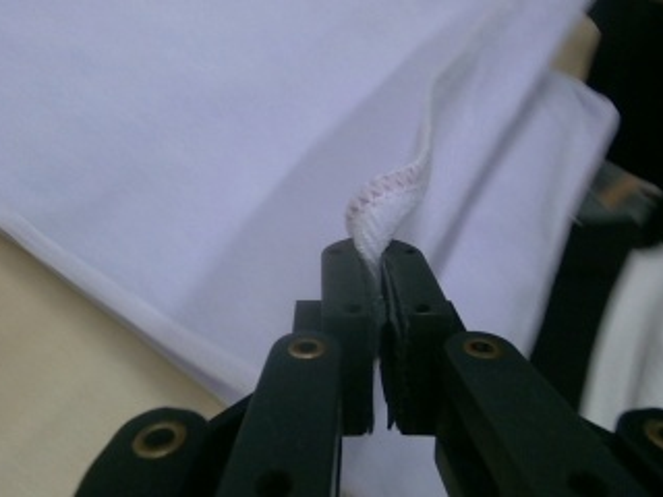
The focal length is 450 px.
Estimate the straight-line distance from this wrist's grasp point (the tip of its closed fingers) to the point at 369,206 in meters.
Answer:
0.024

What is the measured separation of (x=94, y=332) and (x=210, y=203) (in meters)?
0.077

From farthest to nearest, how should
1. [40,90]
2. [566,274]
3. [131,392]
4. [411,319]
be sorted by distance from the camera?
[566,274], [40,90], [131,392], [411,319]

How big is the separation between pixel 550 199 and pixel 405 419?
0.690ft

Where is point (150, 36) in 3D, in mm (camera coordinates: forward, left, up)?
(256, 104, 122)

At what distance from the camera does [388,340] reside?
8.7 centimetres

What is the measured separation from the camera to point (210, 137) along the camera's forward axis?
235 millimetres

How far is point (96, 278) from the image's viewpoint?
179 millimetres

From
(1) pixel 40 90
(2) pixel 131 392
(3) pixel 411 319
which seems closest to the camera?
(3) pixel 411 319

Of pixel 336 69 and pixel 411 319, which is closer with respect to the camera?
pixel 411 319

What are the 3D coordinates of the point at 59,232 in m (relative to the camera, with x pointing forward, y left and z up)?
(0.182, 0.112, 0.006)

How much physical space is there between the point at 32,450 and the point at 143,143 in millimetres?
141

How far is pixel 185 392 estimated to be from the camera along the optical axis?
16.8 centimetres

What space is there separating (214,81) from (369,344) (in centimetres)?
22.0

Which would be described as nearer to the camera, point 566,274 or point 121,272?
point 121,272

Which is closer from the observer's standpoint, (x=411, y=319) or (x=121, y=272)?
(x=411, y=319)

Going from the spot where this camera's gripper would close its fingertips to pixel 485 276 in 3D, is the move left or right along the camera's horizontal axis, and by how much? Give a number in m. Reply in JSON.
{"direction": "right", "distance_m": 0.063}

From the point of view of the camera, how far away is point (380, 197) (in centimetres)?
13.0

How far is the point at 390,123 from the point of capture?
261 mm

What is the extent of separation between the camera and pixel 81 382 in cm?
15.9

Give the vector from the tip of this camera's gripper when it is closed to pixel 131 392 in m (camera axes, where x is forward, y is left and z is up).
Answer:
(0.049, 0.081, -0.045)

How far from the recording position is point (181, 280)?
0.621 ft

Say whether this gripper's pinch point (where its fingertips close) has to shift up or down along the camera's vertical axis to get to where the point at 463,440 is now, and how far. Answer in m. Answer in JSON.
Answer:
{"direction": "down", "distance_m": 0.021}

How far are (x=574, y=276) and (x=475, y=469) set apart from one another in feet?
0.910

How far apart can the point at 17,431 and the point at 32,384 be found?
0.016 m

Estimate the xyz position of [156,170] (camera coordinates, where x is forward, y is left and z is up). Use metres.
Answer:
(0.216, 0.085, 0.038)

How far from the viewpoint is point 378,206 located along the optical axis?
0.417ft
